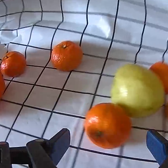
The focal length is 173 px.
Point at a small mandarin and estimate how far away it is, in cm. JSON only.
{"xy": [13, 64], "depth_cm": 23.8}
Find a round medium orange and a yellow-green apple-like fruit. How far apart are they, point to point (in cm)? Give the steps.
Round medium orange: pixel (108, 125), depth: about 15.6 cm
Yellow-green apple-like fruit: pixel (138, 92), depth: about 17.2 cm
Gap across the image: about 4.2 cm
Depth gap = 17.2 - 15.6 = 1.6 cm
Distance = sqrt(gap across the image^2 + depth gap^2) = sqrt(4.2^2 + 1.6^2) = 4.5 cm
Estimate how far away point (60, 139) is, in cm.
11.0
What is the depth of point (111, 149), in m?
0.185
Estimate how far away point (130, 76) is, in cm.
17.8
